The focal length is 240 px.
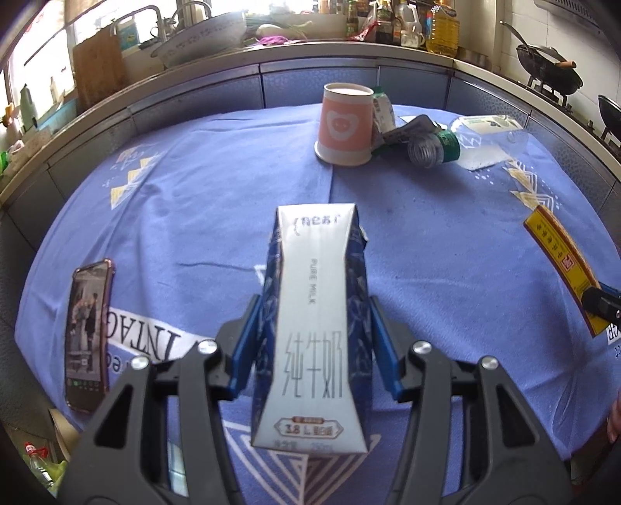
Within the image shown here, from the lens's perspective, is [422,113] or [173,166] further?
[422,113]

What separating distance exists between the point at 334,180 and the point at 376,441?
0.776 feet

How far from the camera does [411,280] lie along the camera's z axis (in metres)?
0.172

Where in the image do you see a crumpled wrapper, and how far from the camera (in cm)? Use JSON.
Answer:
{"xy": [403, 131], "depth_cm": 23.9}

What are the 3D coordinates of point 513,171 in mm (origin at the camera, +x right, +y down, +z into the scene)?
(293, -109, 246)

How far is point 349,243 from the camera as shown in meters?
0.113

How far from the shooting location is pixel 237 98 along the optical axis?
54.5 centimetres

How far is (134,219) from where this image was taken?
0.752 ft

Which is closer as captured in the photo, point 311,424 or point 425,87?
point 311,424

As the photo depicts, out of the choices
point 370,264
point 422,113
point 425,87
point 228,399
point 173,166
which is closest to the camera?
point 228,399

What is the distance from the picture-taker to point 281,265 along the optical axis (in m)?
0.110

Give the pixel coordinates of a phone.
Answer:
(88, 342)

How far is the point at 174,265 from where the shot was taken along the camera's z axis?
18.9 centimetres

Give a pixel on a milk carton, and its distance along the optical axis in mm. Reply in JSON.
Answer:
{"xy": [312, 310], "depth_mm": 96}

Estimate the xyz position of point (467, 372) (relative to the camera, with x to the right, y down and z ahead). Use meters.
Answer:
(0.056, 0.046, 0.064)

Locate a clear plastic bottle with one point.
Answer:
[461, 141]

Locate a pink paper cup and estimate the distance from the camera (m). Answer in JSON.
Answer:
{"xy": [345, 124], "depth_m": 0.227}

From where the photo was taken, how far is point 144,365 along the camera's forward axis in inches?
2.40

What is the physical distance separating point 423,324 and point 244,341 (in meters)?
0.125

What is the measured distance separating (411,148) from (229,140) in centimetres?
26.5

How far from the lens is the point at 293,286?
0.339ft

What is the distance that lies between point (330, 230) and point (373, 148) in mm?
198
